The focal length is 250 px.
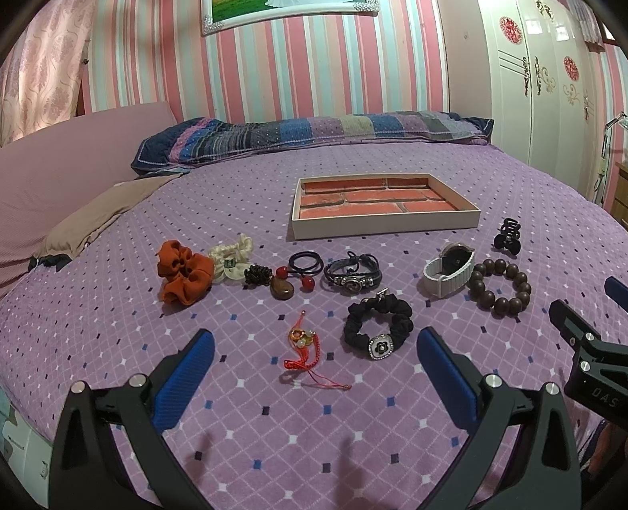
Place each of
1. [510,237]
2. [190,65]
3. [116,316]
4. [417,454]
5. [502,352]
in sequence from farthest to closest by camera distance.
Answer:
[190,65] > [510,237] > [116,316] > [502,352] > [417,454]

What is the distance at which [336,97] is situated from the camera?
5.199 feet

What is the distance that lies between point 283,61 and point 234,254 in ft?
5.975

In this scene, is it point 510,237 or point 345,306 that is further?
point 510,237

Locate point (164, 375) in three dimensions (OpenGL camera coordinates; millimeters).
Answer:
(-54, -43, -69)

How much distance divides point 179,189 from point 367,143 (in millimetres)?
908

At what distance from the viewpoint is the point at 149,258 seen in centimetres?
39.1

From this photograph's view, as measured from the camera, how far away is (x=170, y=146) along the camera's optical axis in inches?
48.78

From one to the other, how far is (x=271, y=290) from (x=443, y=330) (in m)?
0.198

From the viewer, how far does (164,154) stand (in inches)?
48.10

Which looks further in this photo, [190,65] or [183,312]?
[190,65]

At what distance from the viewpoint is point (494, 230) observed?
14.34 inches

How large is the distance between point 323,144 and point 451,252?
105.8cm

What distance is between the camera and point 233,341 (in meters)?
0.233

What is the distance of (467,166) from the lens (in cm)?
72.1

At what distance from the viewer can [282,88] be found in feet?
5.068

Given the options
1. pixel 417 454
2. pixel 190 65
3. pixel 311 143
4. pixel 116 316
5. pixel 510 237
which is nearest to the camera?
pixel 417 454

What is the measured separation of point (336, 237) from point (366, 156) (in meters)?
0.646

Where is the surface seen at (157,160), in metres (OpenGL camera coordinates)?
(-0.954, 0.578, -1.207)

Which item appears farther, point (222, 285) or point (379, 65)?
point (379, 65)

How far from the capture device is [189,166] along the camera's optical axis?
120.3 centimetres

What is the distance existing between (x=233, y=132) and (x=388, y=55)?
4.314 feet

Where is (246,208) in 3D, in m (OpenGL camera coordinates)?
(-0.156, 0.108, -0.548)
